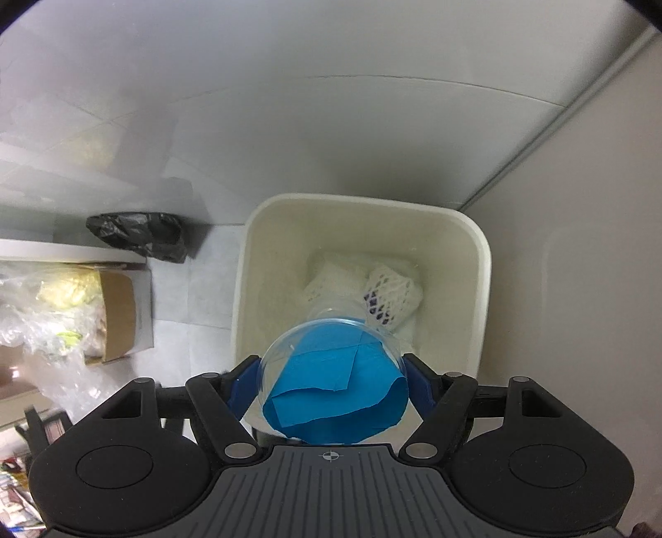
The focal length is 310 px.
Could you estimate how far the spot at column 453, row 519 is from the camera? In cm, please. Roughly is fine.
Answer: 4
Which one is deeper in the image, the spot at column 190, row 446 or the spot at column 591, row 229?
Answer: spot at column 591, row 229
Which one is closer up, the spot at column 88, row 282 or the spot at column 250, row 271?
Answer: spot at column 250, row 271
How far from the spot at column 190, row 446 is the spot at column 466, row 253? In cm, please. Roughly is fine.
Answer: 25
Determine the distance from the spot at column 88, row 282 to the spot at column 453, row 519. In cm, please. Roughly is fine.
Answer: 88
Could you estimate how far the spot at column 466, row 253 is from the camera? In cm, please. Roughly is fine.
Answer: 25
